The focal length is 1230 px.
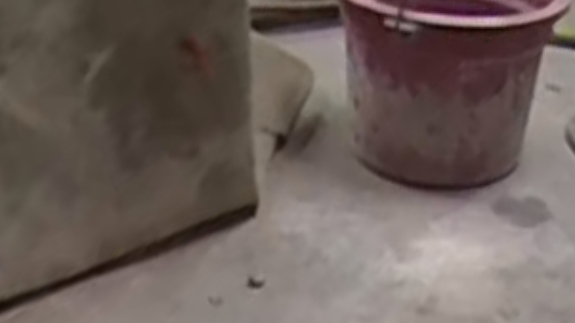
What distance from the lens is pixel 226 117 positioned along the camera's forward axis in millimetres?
1306

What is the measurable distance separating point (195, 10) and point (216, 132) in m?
0.145

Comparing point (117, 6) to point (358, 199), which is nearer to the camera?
point (117, 6)

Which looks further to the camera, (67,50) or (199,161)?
(199,161)

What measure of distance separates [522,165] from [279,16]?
0.600 meters

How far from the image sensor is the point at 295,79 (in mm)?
1702

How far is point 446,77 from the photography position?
1.415m

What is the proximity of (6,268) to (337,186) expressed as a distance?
0.454 metres

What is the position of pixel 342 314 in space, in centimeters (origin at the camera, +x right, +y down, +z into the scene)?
(5.7, 15.7, 125.8)

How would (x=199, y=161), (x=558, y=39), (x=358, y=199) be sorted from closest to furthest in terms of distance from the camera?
(x=199, y=161) → (x=358, y=199) → (x=558, y=39)

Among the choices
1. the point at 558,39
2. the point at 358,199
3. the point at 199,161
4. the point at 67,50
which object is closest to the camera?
the point at 67,50

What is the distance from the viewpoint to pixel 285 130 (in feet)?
5.189

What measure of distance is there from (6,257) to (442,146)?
542mm

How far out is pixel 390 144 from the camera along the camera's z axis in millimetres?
1507

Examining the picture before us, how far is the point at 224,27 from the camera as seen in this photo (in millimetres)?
1245

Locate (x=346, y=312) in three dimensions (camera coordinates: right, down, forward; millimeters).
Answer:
(61, 156, 1264)

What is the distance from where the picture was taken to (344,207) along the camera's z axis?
4.768 ft

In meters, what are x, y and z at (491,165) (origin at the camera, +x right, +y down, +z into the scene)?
(0.252, 0.004, 1.507)

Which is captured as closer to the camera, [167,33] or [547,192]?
[167,33]

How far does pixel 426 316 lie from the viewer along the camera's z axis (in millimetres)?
1245

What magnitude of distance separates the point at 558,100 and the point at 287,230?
585mm

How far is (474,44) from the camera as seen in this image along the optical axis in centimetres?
140.2

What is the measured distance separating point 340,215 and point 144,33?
35.4cm
